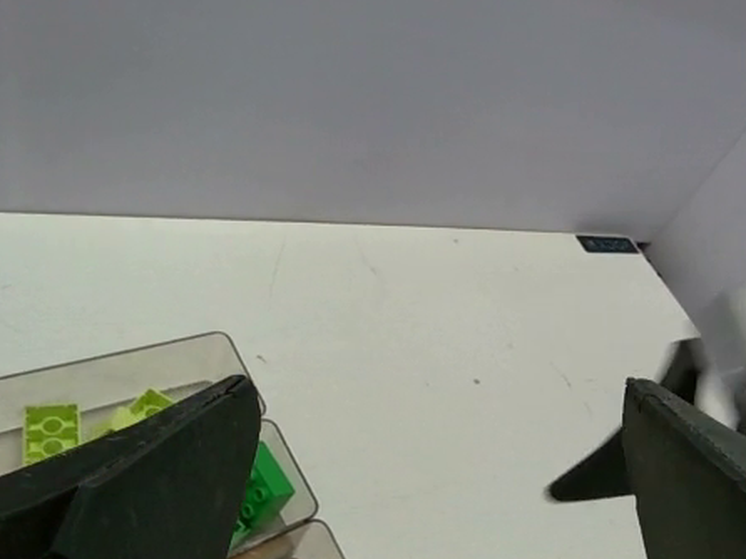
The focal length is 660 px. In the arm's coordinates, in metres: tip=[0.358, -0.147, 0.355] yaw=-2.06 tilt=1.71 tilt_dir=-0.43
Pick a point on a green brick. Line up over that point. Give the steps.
Green brick: at (51, 425)
Where the gripper would land: below the image
Gap right in the image ≈ -0.146 m
Gap up in the image ≈ 0.164 m
Image right, in the arm's axes = (cos(yaw), sin(yaw)) = (cos(-2.06), sin(-2.06)) = (-0.470, -0.883)
Image up, in the arm's axes = (-sin(yaw), cos(yaw)) = (0.883, -0.470)
Move = gap right × image right + gap up × image up = -0.146 × (-0.470, -0.883) + 0.164 × (0.883, -0.470) = (0.213, 0.052) m
Target = tip + move = (0.358, -0.147) + (0.213, 0.052) = (0.571, -0.095) m
Distance to move = √(0.213² + 0.052²) = 0.219 m
Lined up before moving (within 0.02 m)? 0.219 ≥ 0.02, so no
